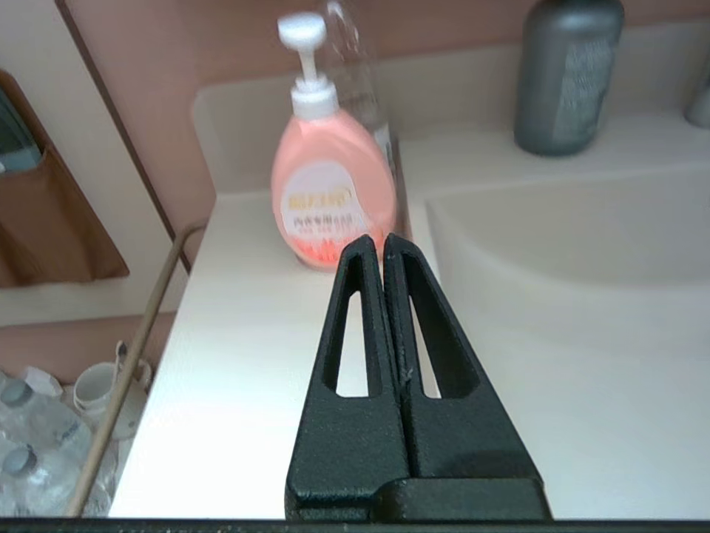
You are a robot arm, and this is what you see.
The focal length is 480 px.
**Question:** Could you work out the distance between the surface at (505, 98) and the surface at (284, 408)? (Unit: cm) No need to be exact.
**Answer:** 41 centimetres

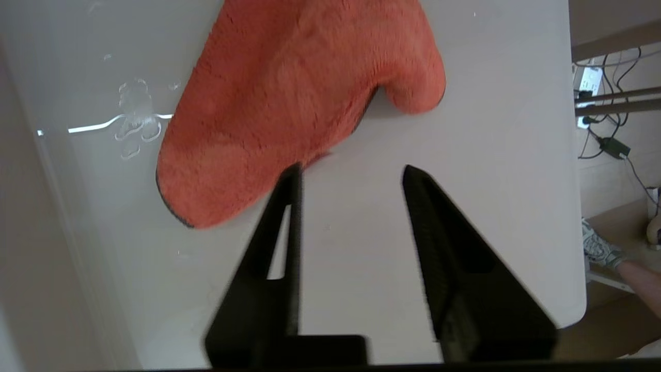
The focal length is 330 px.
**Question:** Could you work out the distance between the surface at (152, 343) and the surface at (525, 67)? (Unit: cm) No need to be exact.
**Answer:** 34 centimetres

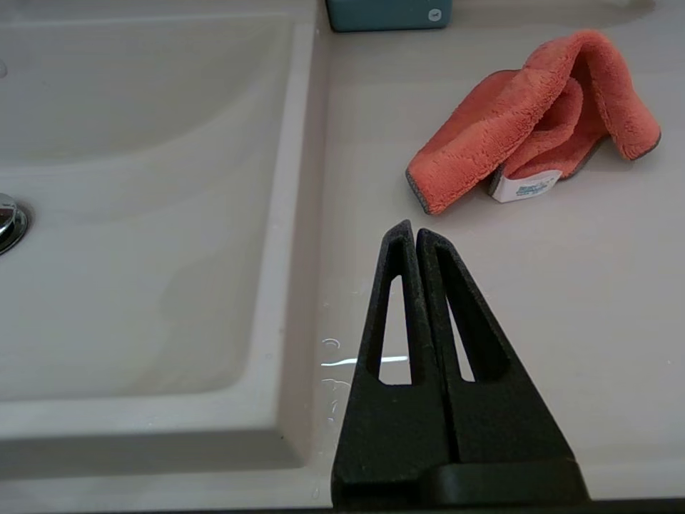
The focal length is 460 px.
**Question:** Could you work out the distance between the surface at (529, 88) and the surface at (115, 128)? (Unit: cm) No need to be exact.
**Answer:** 38 centimetres

